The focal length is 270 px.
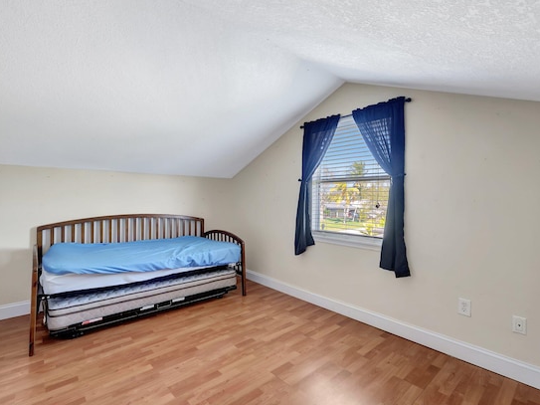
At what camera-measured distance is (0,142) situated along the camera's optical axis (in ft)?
7.50

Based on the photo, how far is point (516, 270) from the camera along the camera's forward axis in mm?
1860

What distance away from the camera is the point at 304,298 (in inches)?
125

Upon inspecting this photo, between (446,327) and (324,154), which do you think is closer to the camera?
(446,327)

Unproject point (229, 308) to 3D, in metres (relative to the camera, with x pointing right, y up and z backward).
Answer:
(-0.43, -1.13, -2.87)

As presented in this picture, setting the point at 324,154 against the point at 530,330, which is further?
the point at 324,154

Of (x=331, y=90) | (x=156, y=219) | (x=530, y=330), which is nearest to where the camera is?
(x=530, y=330)

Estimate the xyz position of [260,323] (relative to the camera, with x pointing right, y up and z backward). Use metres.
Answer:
(-0.10, -1.14, -2.56)

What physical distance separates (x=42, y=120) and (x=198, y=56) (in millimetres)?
1401

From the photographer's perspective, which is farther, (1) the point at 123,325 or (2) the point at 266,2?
(1) the point at 123,325

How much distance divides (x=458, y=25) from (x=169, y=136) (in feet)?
8.28

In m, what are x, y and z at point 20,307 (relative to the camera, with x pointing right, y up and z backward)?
(-2.45, -1.04, -2.62)

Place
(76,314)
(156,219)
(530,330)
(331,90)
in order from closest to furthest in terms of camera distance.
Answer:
(530,330) < (76,314) < (331,90) < (156,219)

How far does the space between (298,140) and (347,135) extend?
2.05ft

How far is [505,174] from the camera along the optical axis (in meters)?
1.90

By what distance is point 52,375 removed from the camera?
1.73 m

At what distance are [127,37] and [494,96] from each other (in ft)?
8.08

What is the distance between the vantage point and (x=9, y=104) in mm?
1938

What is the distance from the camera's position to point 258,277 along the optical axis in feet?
12.5

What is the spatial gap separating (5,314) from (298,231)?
301 centimetres

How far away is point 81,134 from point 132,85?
2.71 feet

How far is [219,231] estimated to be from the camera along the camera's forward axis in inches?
145

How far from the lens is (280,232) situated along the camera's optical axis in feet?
11.5
